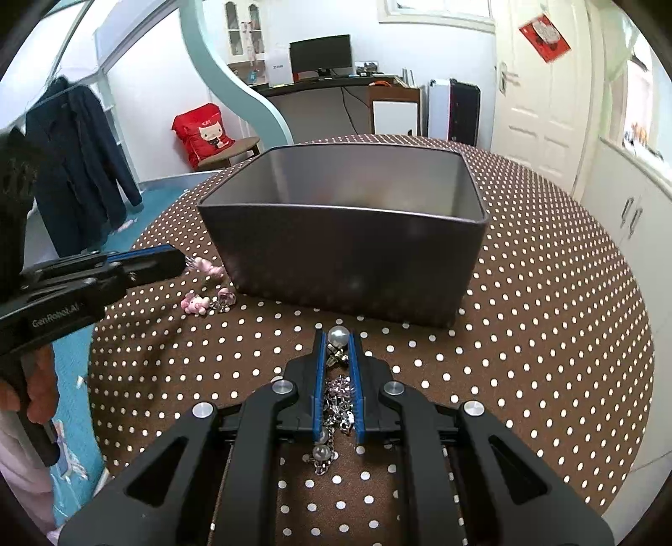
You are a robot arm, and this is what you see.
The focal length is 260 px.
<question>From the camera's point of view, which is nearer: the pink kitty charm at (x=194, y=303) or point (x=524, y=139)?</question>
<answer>the pink kitty charm at (x=194, y=303)</answer>
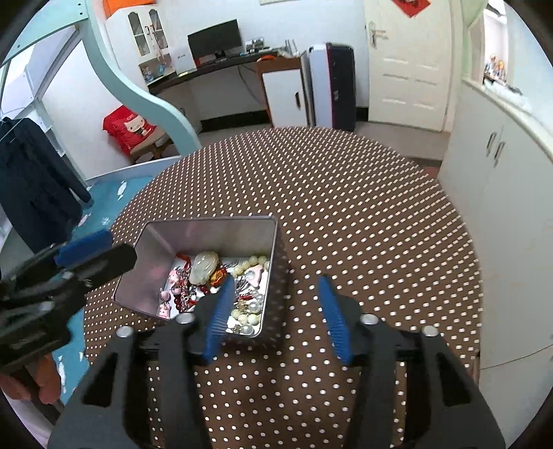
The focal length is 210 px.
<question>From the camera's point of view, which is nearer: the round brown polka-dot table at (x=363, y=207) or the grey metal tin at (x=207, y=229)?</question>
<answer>the grey metal tin</answer>
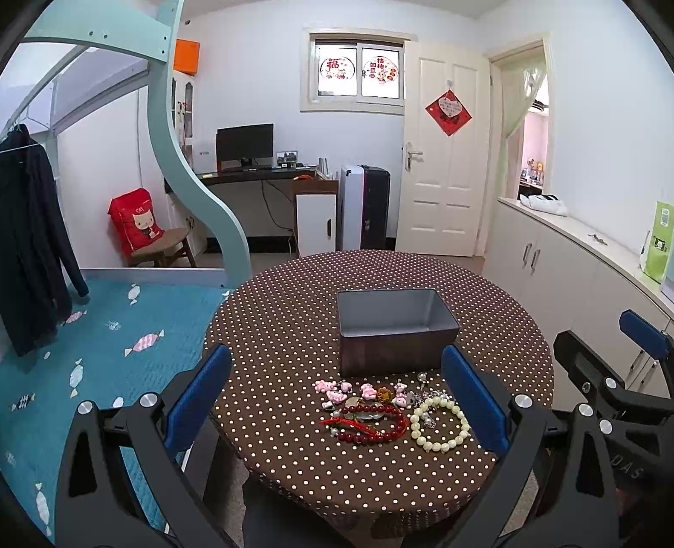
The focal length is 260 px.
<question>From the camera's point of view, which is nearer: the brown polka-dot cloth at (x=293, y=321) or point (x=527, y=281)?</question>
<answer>the brown polka-dot cloth at (x=293, y=321)</answer>
